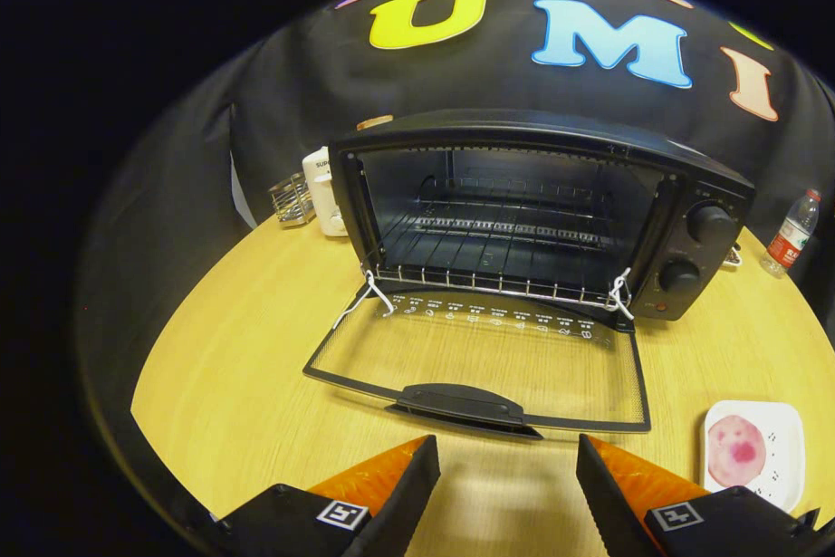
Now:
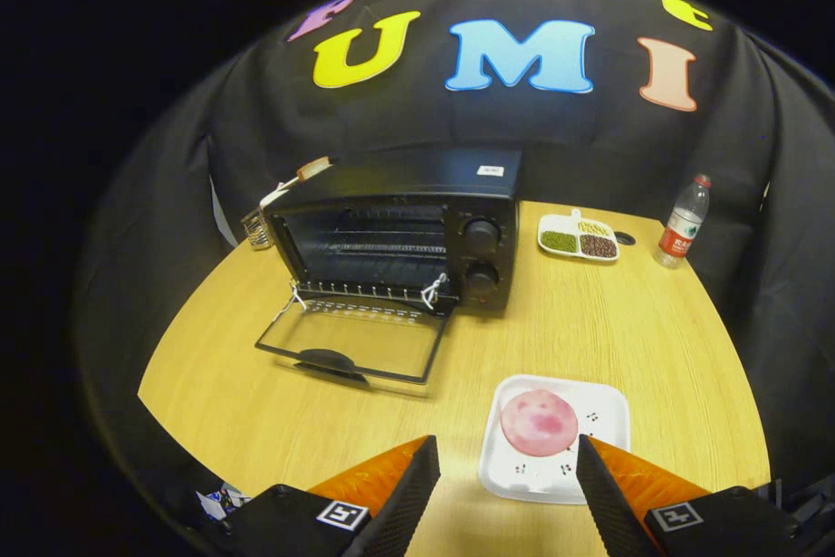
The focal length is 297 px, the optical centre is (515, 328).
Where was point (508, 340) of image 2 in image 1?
[683, 358]
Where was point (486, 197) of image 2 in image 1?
[725, 178]
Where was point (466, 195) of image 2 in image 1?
[703, 168]
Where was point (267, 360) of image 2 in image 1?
[320, 390]
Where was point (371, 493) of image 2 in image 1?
on the gripper
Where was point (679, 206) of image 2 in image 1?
[791, 216]
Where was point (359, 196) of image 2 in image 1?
[542, 131]
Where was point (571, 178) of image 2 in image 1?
hidden
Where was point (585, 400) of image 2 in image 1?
[765, 424]
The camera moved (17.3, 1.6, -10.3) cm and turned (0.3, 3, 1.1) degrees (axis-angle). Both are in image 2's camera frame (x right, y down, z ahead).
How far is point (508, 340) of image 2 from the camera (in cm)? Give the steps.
Same point in image 1: (683, 358)
Lens distortion: too large to triangulate
Estimated depth ~ 38.9 cm
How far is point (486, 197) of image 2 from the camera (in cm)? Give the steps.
Same point in image 1: (725, 178)
Lens distortion: too large to triangulate
Estimated depth ~ 25.9 cm
